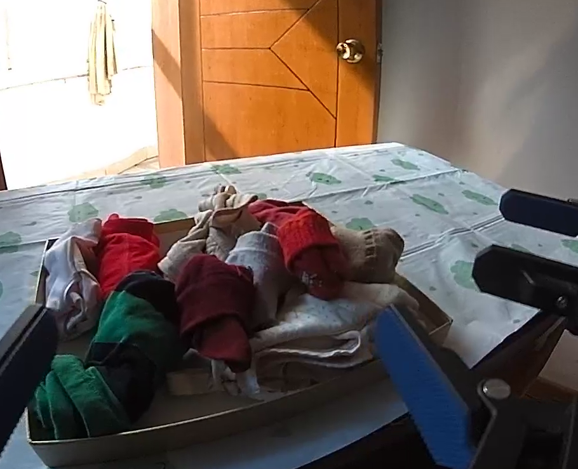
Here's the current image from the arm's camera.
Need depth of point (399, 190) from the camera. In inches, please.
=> 24.1 inches
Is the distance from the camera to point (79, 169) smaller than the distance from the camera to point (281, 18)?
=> No
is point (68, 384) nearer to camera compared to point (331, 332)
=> Yes
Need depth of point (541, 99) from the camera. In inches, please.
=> 31.8 inches
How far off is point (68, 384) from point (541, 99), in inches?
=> 42.8 inches
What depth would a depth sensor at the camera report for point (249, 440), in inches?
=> 8.6 inches
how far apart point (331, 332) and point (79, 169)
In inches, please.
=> 109.3 inches
